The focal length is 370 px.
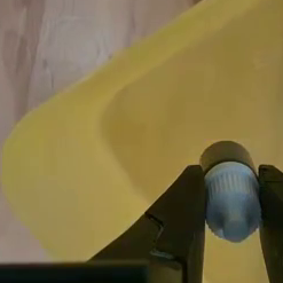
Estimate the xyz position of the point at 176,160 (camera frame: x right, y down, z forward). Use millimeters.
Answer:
(16, 8, 162)

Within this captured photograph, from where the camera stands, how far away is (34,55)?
0.513ft

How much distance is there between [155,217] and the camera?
0.244 feet

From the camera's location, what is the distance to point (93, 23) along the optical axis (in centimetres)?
15.1

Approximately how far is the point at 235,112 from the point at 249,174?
0.210 ft

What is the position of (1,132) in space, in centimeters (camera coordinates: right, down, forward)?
(-5.7, -0.4, 16.5)

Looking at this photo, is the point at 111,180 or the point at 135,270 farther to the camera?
the point at 111,180

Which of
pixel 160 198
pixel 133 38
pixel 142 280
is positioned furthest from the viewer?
pixel 133 38

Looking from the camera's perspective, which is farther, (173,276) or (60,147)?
(60,147)

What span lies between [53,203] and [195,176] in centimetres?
9.3

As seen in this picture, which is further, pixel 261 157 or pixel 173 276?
pixel 261 157

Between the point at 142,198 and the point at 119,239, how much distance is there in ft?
0.330

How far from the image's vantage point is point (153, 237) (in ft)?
0.219

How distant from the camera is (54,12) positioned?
0.152 meters

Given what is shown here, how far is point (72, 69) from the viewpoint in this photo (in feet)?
0.513

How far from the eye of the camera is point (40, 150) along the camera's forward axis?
0.165m

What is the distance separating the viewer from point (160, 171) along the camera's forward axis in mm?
164

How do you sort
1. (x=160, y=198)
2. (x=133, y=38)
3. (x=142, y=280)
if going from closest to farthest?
(x=142, y=280) < (x=160, y=198) < (x=133, y=38)

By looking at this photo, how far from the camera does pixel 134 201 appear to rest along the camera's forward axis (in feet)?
0.551

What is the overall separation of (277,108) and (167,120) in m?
0.048

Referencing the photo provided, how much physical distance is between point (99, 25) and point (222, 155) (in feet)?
0.256

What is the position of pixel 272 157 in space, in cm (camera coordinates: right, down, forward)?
(5.8, 0.7, 15.9)
